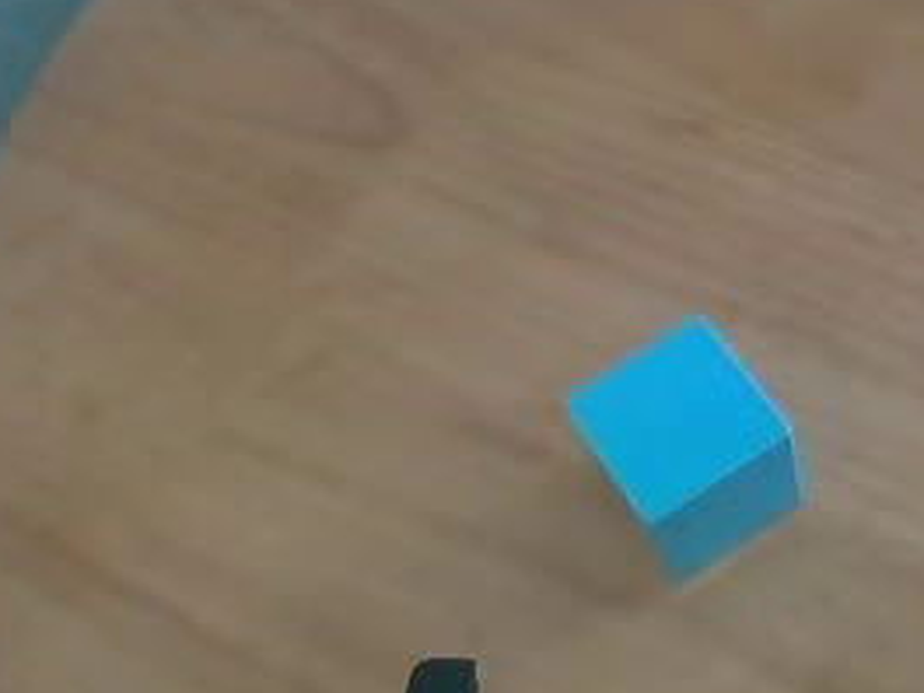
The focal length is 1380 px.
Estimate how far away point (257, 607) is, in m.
0.270
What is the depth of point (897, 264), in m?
0.288
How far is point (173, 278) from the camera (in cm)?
31.6
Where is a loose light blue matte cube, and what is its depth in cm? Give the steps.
Location: (684, 442)
Opposite edges: (635, 352), (754, 534)
Span in pixels = √((754 − 635)² + (534 − 352)²) = 217 px
True span ≈ 4.1 cm
Distance from the camera = focal length × true span / span in pixels = 1380 × 4.1 / 217 = 26.1 cm
